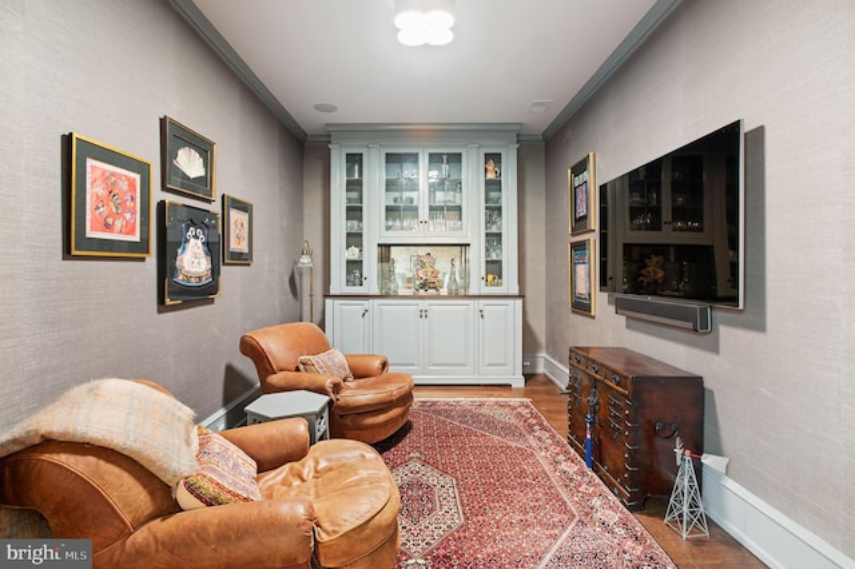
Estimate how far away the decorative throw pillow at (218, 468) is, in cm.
141.4
